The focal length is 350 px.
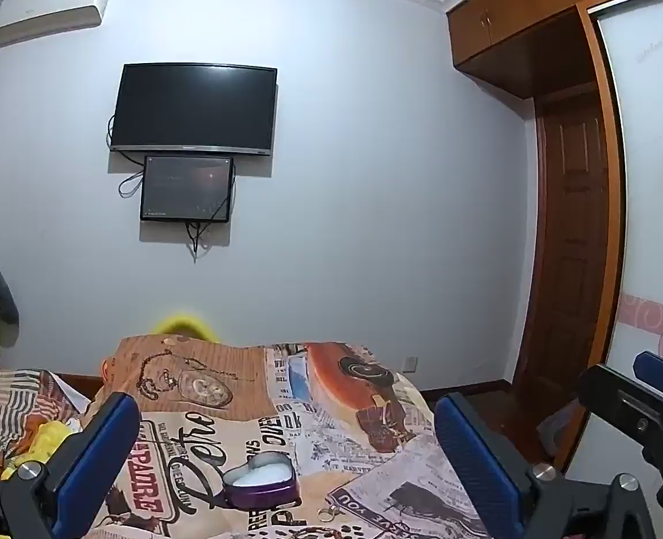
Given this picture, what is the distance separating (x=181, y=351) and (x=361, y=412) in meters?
0.490

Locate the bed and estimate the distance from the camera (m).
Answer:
(400, 442), 0.580 m

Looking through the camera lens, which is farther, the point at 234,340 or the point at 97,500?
the point at 234,340

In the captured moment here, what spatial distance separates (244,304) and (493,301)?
1528 mm

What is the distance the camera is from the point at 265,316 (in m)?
1.640

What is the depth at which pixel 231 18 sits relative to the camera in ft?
4.644

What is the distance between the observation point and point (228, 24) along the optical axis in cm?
141.9

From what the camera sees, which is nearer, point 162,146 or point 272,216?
point 162,146

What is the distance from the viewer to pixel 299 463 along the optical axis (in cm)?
48.4

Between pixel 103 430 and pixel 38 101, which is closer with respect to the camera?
pixel 103 430

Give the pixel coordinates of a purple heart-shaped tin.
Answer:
(263, 480)

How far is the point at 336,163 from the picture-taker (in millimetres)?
1668

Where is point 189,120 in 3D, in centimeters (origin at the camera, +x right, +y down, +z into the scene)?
(-59.6, -66.4, 135.7)

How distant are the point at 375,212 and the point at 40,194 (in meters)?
1.663

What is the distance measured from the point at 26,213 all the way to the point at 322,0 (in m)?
1.896

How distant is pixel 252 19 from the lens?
1.451 metres

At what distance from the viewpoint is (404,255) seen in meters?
1.842

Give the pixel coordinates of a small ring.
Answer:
[326, 512]

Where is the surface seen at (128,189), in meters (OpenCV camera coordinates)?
(-0.897, -0.379, 1.370)

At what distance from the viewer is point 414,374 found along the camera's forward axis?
6.450 ft
